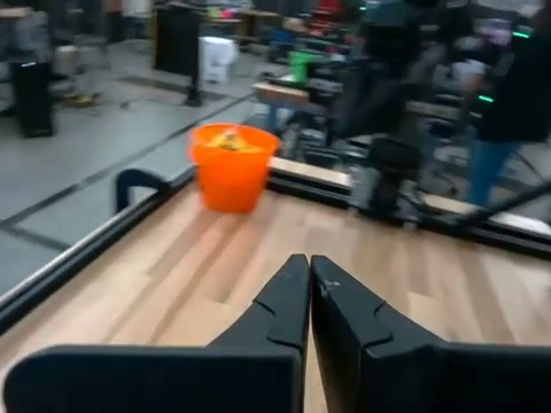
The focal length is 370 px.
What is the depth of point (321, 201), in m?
0.73
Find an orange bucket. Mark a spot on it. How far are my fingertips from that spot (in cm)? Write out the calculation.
Where the fingertips would meet: pixel (312, 274), depth ~ 11.0 cm
Orange bucket: pixel (231, 170), depth ~ 59.5 cm
Forward = object depth - fingertip depth = 59.5 - 11.0 = 48.5 cm
Right of the fingertips ~ -8.4 cm
Down from the fingertips ~ -8.2 cm
Total distance = sqrt(forward**2 + right**2 + down**2) = sqrt(48.5**2 + (-8.4)**2 + (-8.2)**2) = 49.9 cm
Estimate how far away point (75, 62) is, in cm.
438.6
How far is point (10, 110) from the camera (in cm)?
335.8
